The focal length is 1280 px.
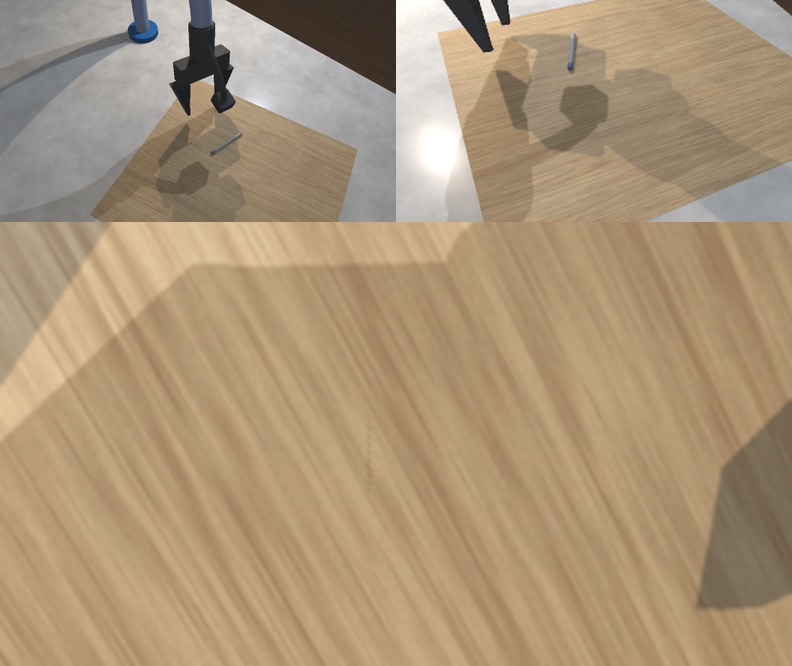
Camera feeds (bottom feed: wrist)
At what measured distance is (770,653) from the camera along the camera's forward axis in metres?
0.136

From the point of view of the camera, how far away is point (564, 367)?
122mm

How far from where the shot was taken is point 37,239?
0.110 m

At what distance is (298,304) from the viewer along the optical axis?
0.380 feet

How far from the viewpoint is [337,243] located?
4.51 inches

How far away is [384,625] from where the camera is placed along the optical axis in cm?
12.8
